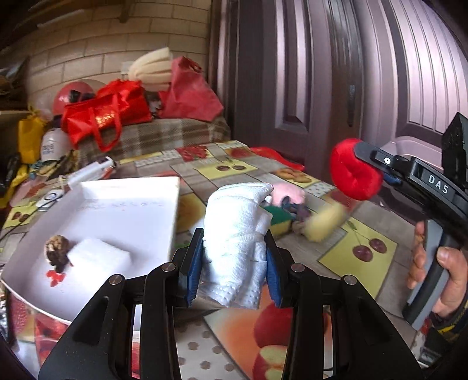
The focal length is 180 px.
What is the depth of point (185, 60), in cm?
66.8
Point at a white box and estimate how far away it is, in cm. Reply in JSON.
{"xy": [117, 202], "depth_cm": 31.8}
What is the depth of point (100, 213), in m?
0.27
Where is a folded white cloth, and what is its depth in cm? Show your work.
Location: (237, 234)
Endpoints: (204, 241), (265, 247)
Apparent span = sqrt((265 - 204)**2 + (247 - 241)**2) = 61 px
Real span ~ 3.4 cm
Depth = focal length * real span / apparent span = 180 * 3.4 / 61 = 10.0 cm
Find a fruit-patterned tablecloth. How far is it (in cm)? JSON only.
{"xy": [360, 254], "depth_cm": 20.8}
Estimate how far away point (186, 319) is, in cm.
13.6
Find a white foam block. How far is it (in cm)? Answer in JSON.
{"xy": [99, 257], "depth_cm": 16.3}
